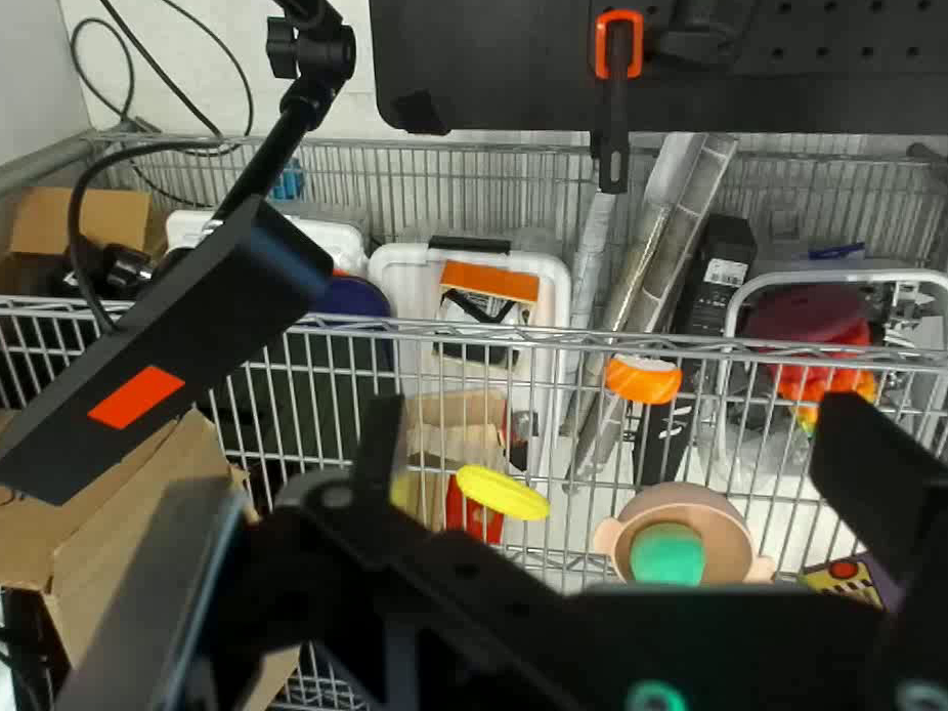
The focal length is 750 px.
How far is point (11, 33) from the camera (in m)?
1.19
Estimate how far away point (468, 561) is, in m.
0.09
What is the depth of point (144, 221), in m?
1.11
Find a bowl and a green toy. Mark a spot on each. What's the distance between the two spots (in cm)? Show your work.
Bowl: at (734, 540), depth ≈ 66.4 cm
Green toy: at (665, 555), depth ≈ 67.0 cm
Gap in the image plane ≈ 6.1 cm
Depth gap = 67.0 − 66.4 = 0.6 cm
Distance = √(gap in the image plane² + depth gap²) = √(6.1² + 0.6²) = 6.1 cm
